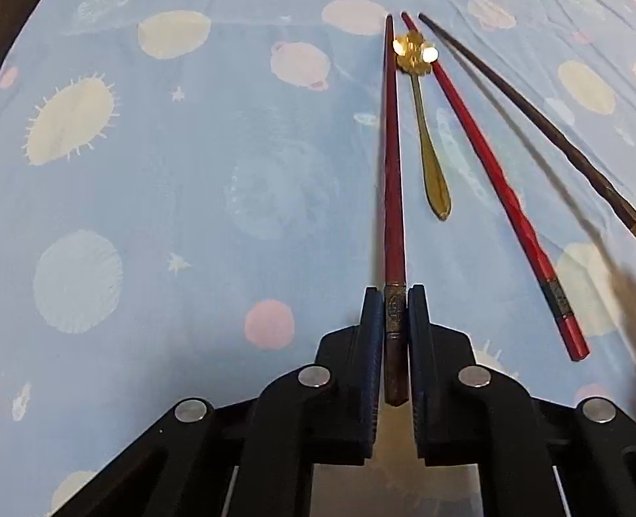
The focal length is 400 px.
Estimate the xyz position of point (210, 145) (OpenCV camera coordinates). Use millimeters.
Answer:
(-53, -52, 186)

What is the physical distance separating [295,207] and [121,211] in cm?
8.1

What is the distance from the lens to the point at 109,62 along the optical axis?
0.207 meters

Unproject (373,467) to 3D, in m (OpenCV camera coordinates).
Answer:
(0.016, 0.077, 0.133)

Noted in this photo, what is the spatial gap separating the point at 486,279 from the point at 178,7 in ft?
0.849

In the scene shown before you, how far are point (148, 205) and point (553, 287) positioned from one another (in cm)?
18.5

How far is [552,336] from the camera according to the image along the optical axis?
0.152 metres

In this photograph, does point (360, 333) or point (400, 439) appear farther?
point (400, 439)

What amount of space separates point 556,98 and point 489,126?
68 millimetres

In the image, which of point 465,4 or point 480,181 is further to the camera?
point 465,4

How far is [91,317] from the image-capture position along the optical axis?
15.0cm

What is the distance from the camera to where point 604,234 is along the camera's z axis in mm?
174

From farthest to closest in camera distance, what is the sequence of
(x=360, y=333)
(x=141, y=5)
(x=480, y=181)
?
(x=141, y=5), (x=480, y=181), (x=360, y=333)

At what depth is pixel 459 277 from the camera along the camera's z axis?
0.534 feet

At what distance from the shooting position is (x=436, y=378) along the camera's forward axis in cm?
8.1

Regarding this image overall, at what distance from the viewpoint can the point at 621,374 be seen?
0.143 m

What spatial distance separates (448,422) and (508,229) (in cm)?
12.9

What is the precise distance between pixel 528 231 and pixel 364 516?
0.467ft

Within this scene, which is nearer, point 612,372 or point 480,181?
point 612,372

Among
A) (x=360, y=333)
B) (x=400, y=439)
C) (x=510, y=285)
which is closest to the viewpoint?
(x=360, y=333)

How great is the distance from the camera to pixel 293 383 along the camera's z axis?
0.265 ft

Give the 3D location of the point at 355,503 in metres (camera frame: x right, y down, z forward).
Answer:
(0.009, 0.089, 0.127)

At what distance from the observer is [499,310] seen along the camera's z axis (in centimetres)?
15.7
